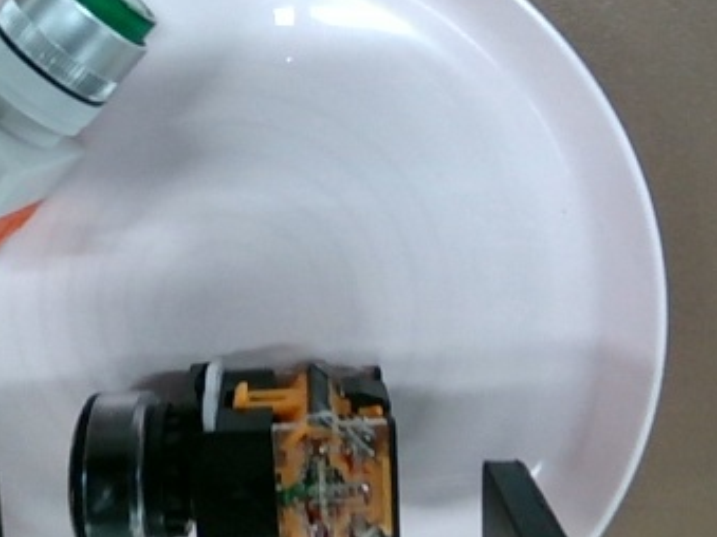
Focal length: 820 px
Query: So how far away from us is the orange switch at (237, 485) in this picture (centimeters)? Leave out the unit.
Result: 17.1
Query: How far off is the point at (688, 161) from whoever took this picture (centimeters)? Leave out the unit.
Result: 18.3
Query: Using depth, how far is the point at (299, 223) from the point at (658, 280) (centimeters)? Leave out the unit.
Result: 7.5
